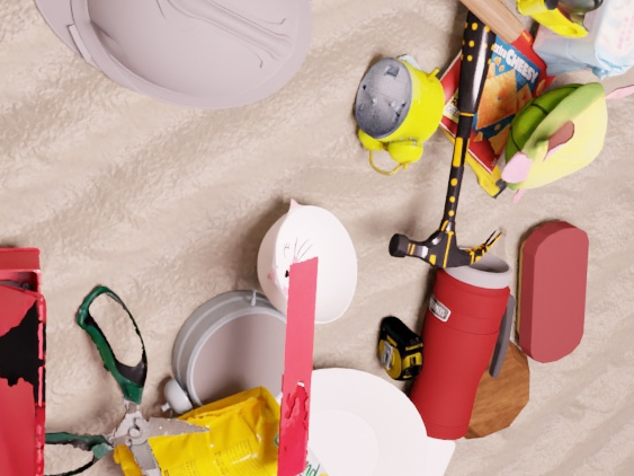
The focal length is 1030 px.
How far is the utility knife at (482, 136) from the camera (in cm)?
111.3
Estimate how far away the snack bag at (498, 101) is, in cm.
110.7
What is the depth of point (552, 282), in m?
1.213
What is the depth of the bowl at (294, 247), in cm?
101.5
